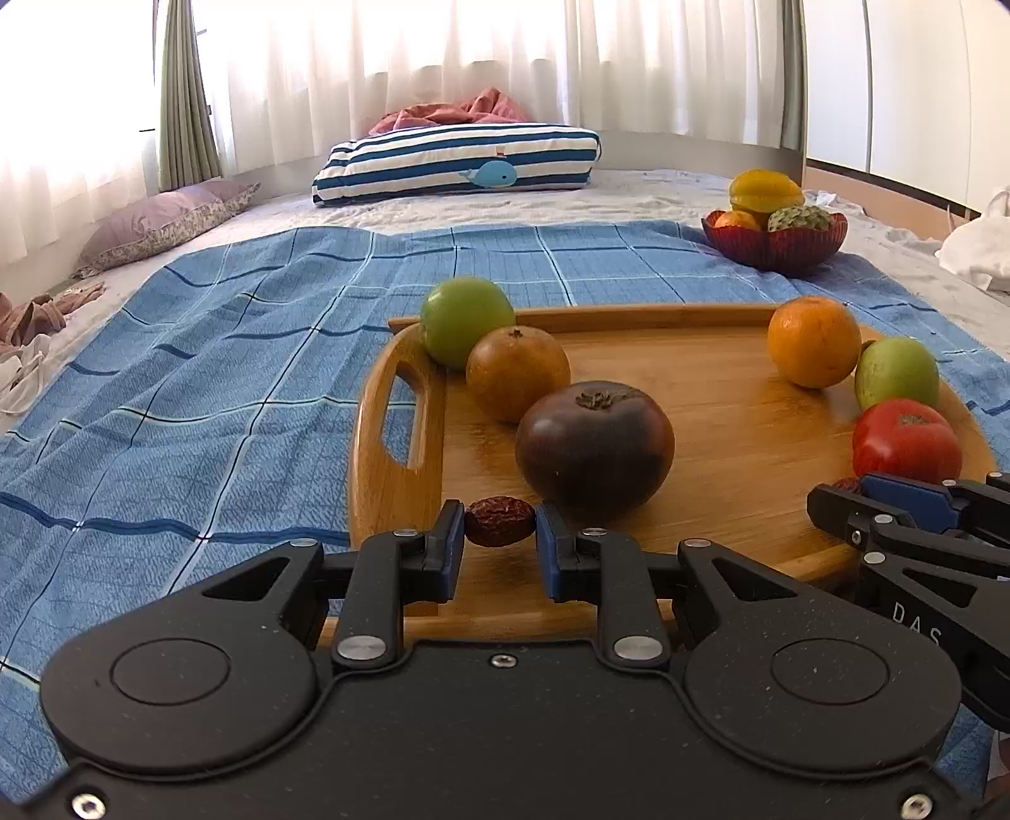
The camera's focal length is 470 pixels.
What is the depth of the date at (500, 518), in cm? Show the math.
Real size ≈ 1.7 cm
Edge pixels: (500, 496), (500, 547)
Size in the image = 547 - 496 = 51 px
Depth = focal length × real size / size in the image = 470 × 1.7 / 51 = 15.7 cm
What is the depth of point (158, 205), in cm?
97.3
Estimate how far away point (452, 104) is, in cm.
126.8
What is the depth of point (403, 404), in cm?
26.3
